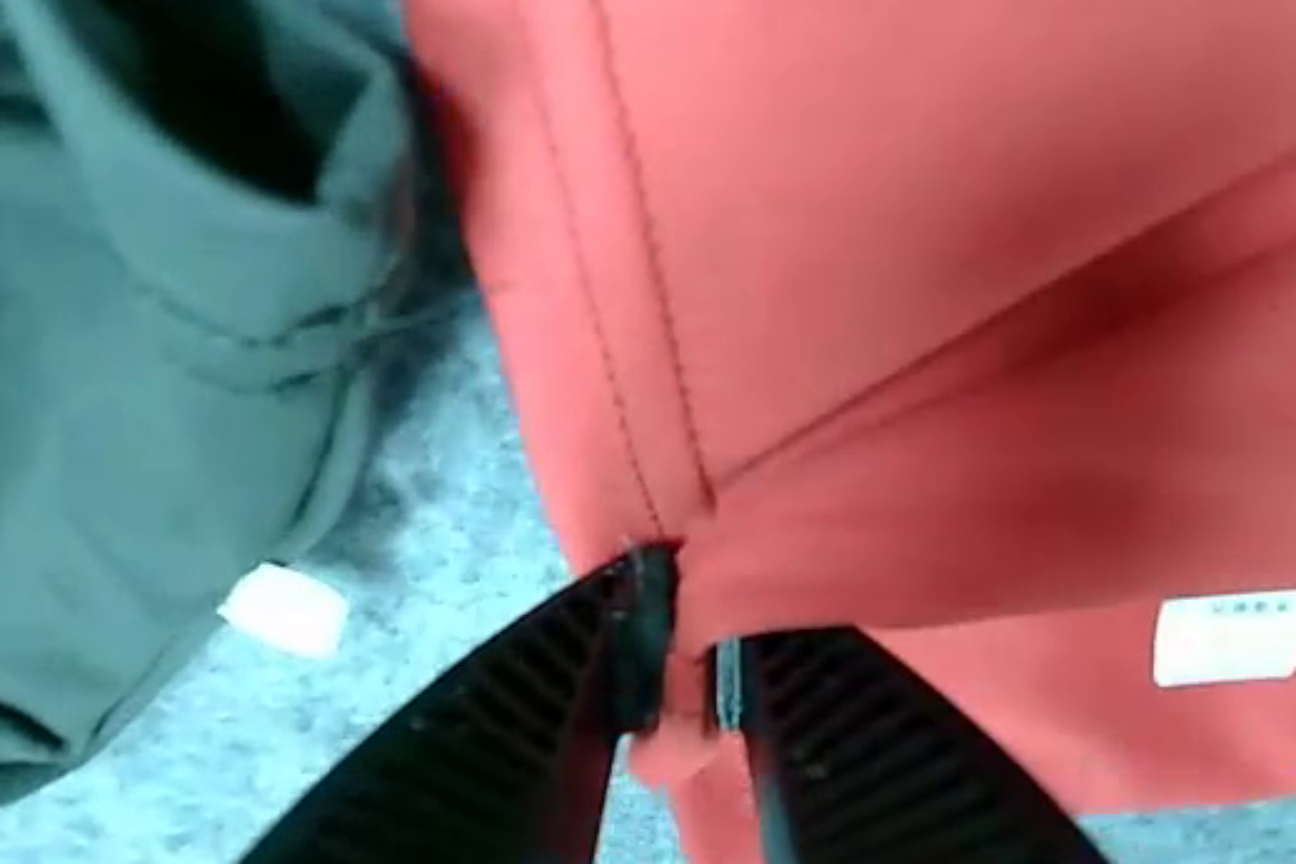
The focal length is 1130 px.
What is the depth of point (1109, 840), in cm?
17.1
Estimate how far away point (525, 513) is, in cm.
13.6
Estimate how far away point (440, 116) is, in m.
0.105
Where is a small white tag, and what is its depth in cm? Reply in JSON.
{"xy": [285, 608], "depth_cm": 12.7}
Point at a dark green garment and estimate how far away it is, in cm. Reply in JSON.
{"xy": [101, 538], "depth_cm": 12.1}
